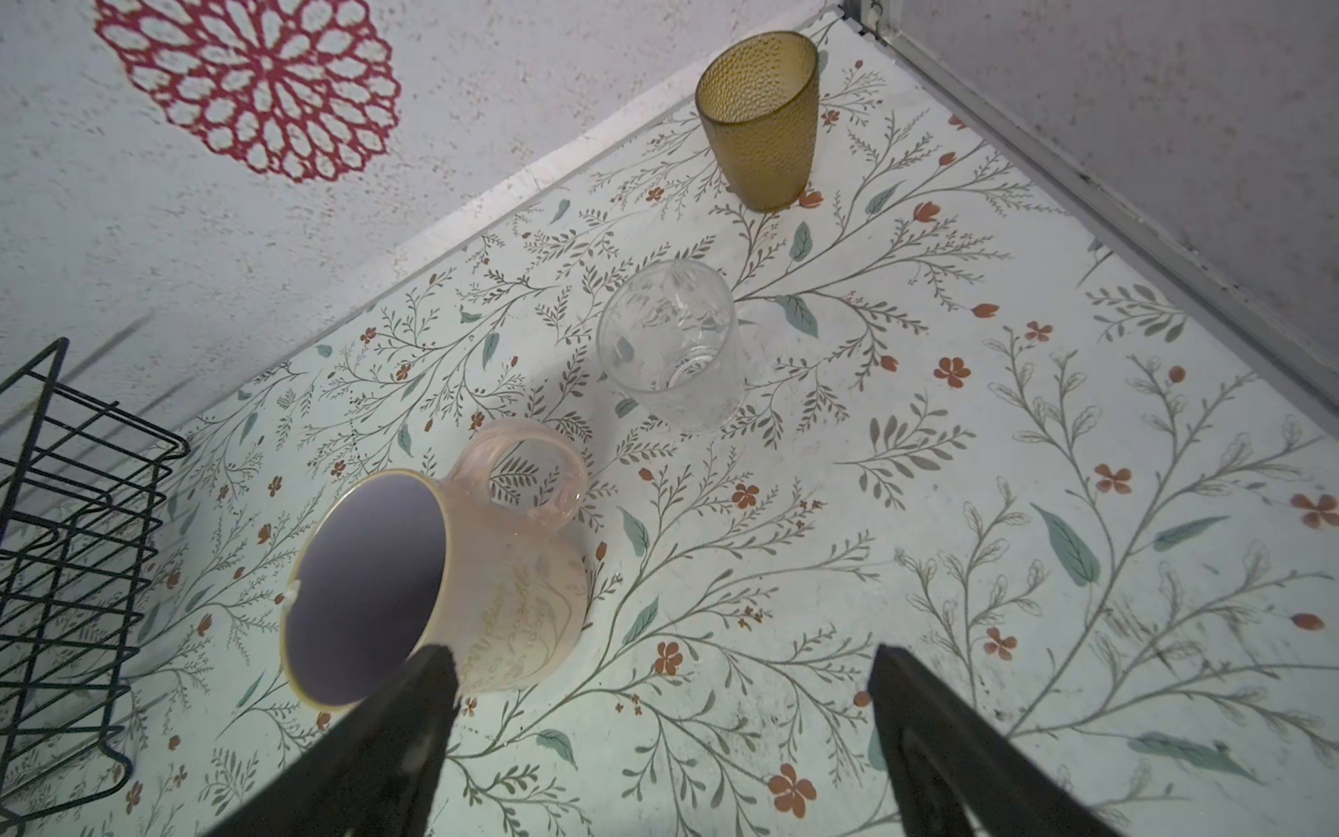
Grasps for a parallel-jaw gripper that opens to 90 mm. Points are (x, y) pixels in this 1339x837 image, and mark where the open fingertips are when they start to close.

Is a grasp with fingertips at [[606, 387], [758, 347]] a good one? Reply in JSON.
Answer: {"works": true}

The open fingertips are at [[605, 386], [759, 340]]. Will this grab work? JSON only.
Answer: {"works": true}

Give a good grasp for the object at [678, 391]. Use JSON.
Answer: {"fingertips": [[607, 393], [745, 303]]}

